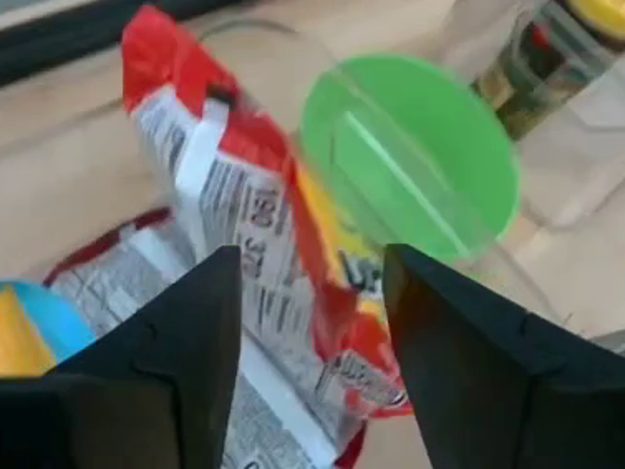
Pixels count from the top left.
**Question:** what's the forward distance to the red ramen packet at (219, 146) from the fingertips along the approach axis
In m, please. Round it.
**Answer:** 0.04 m

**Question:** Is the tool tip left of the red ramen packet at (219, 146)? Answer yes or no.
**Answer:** no

